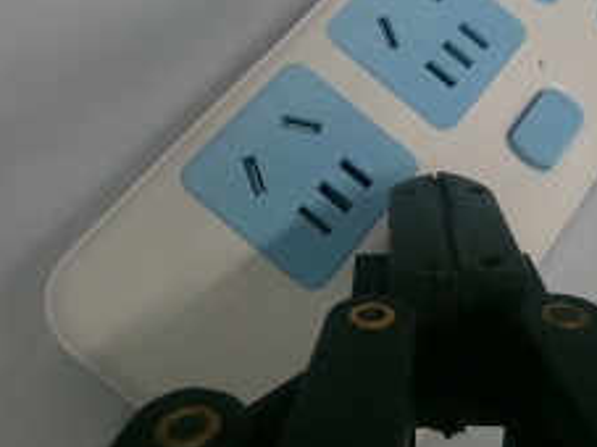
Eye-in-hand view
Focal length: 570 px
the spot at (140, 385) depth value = 103 millimetres
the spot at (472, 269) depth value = 75 millimetres
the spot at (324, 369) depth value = 63 millimetres
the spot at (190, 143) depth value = 111 millimetres
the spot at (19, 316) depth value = 132 millimetres
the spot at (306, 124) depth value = 113 millimetres
